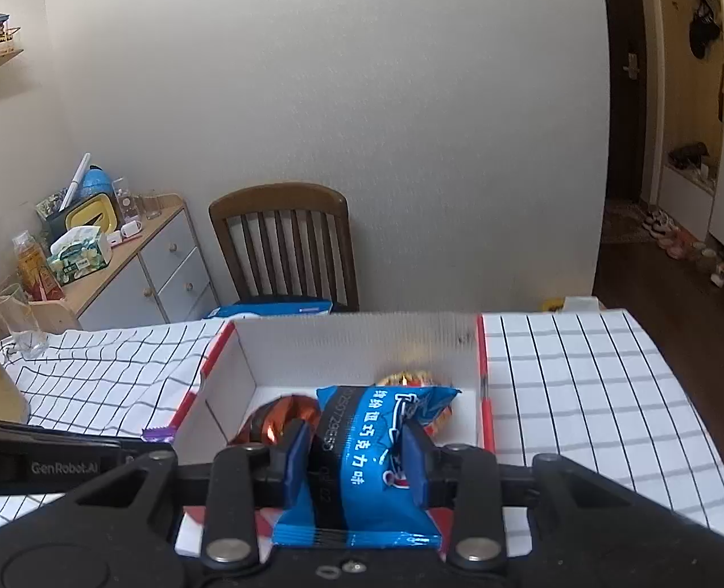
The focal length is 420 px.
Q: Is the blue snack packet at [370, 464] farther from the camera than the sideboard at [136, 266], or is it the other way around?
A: The sideboard
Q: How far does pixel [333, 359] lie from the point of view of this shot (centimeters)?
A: Approximately 47 cm
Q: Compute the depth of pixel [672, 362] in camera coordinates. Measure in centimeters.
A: Approximately 138 cm
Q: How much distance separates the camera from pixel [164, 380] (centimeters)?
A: Approximately 53 cm
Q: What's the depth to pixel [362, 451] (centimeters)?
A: Approximately 12 cm
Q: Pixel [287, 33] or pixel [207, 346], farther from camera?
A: Pixel [287, 33]
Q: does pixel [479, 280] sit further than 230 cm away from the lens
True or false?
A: False
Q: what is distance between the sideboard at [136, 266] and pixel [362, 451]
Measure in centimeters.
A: Approximately 101 cm
